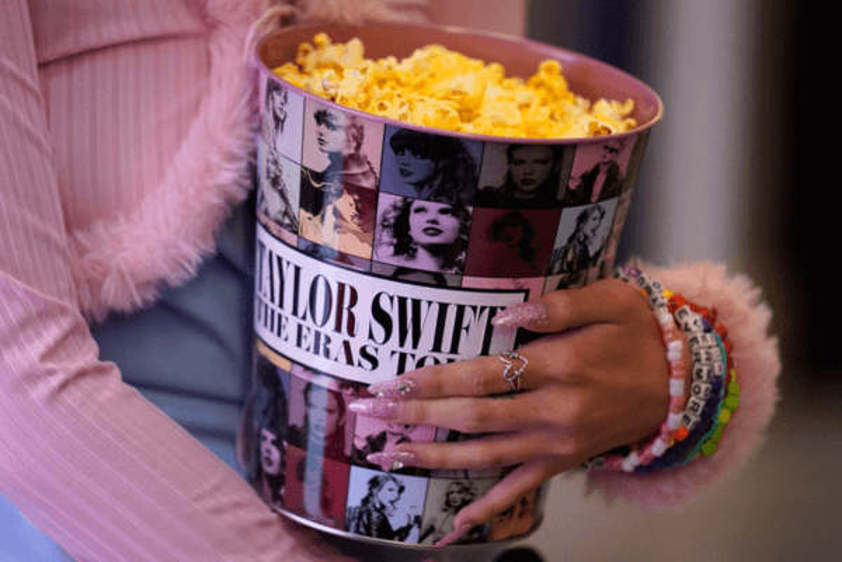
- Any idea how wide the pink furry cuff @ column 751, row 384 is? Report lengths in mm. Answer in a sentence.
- From the image, the width of the pink furry cuff @ column 751, row 384 is estimated at 112mm.
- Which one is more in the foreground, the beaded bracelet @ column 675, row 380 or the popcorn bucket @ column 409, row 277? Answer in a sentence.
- Looking at the beaded bracelet @ column 675, row 380 and the popcorn bucket @ column 409, row 277, the camera sits closer to the popcorn bucket.
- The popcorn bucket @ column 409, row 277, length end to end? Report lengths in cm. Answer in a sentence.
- Judging from the image, the popcorn bucket @ column 409, row 277 is about 19.3cm long.
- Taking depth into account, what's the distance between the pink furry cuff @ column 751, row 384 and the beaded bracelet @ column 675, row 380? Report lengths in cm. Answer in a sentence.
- The pink furry cuff @ column 751, row 384 and the beaded bracelet @ column 675, row 380 are 6.9cm apart.
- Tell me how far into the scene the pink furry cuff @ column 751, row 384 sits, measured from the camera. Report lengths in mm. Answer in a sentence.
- From where the picture was taken, the pink furry cuff @ column 751, row 384 is about 447mm away.
